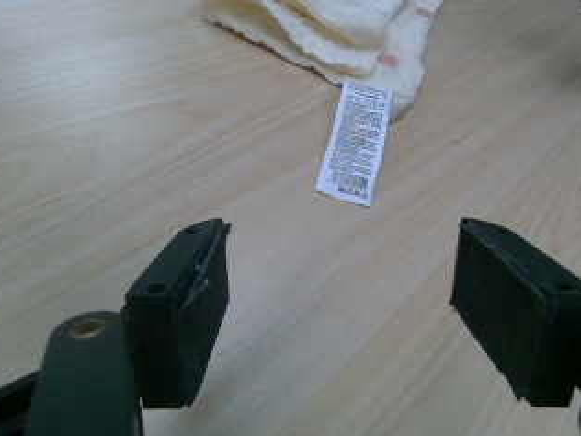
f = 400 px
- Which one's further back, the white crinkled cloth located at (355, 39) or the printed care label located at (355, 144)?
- the white crinkled cloth
